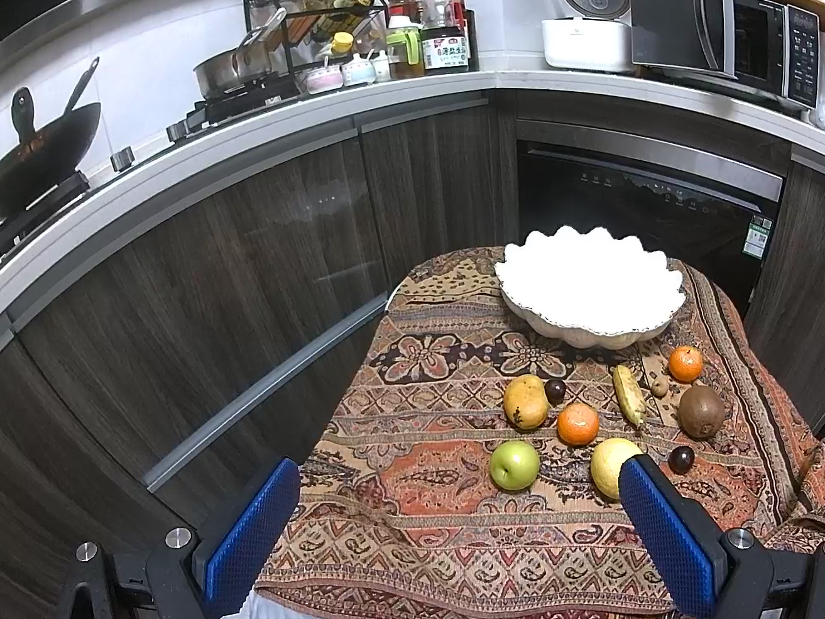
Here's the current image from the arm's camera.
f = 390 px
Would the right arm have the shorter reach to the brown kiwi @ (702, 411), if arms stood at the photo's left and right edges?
yes
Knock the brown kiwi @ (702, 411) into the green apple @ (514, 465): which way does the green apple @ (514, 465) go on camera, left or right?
left
